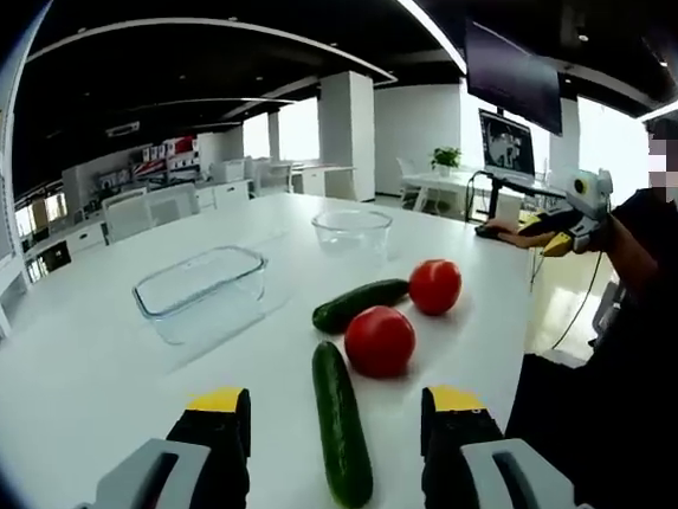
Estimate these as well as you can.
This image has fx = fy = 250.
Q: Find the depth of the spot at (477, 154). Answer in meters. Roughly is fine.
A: 3.7 metres
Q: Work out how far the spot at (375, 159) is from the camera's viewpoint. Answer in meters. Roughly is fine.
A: 4.9 metres
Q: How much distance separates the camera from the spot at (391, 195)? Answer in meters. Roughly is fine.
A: 5.0 metres
